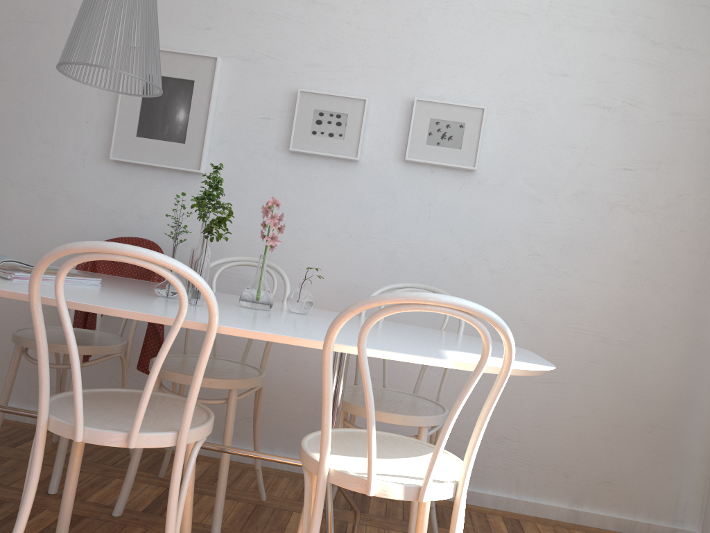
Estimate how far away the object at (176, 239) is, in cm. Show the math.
Opposite edges: (182, 192), (167, 297)
Physical size ≈ 31.1 cm
Apparent size = sqrt((182 - 167)^2 + (297 - 192)^2) = 106 px
Focal length ≈ 610 px
Distance from the camera = focal length * physical size / apparent size = 610 * 31.1 / 106 = 179.0 cm
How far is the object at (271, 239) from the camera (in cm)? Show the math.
Opposite edges: (272, 196), (255, 309)
Physical size ≈ 34.9 cm
Apparent size = sqrt((272 - 255)^2 + (309 - 196)^2) = 114 px
Distance from the camera = focal length * physical size / apparent size = 610 * 34.9 / 114 = 186.7 cm
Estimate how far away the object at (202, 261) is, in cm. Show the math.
Opposite edges: (228, 202), (189, 304)
Physical size ≈ 29.9 cm
Apparent size = sqrt((228 - 189)^2 + (304 - 202)^2) = 109 px
Distance from the camera = focal length * physical size / apparent size = 610 * 29.9 / 109 = 167.3 cm
